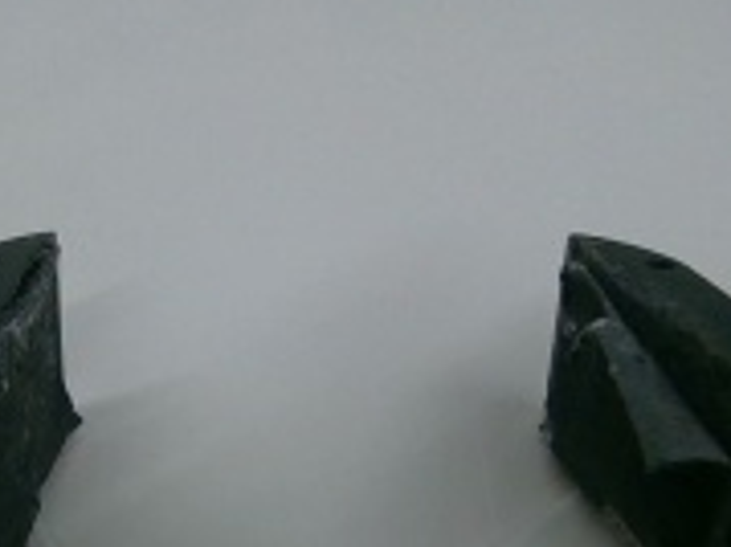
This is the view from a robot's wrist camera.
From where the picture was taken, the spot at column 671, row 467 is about 3.0 inches away.
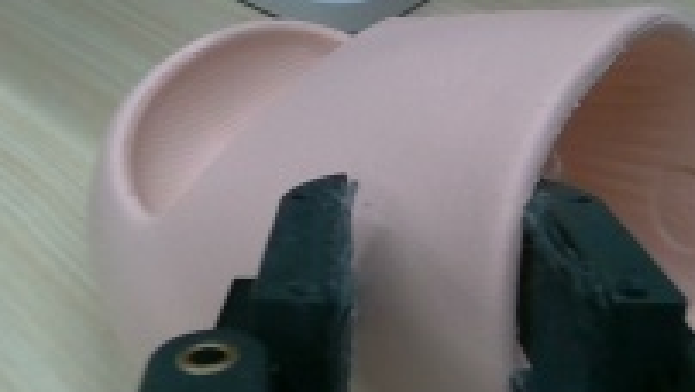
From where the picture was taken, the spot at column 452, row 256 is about 3.7 inches away.
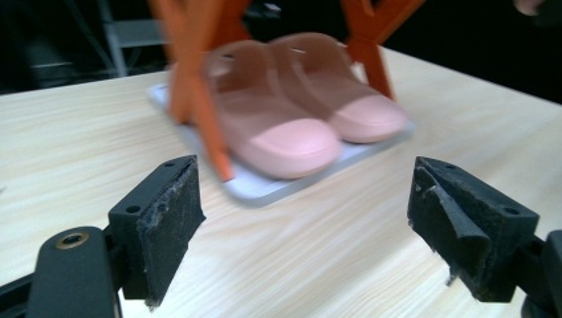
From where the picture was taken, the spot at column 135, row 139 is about 12.0 inches away.
